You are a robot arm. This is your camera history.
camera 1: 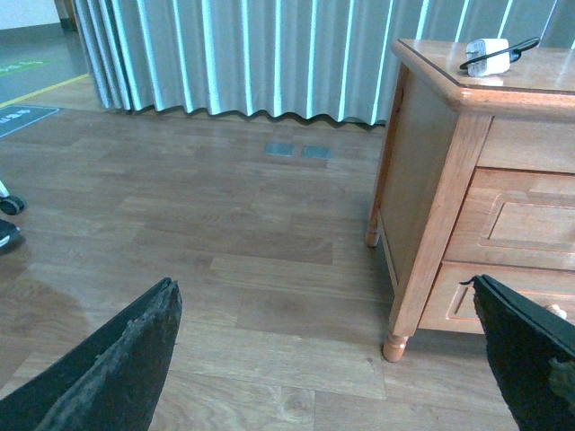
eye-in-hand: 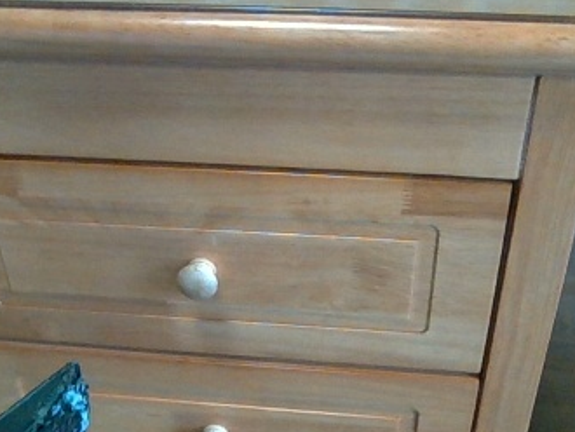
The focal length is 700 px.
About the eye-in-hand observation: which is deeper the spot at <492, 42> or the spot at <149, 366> I think the spot at <149, 366>.
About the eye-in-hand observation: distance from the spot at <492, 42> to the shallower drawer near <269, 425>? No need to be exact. Straight line: 33cm.
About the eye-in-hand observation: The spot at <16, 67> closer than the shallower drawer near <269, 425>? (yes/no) yes
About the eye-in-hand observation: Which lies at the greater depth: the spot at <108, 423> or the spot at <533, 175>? The spot at <108, 423>, it's more distant.
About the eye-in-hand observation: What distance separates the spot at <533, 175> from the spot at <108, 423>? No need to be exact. Approximately 37cm.
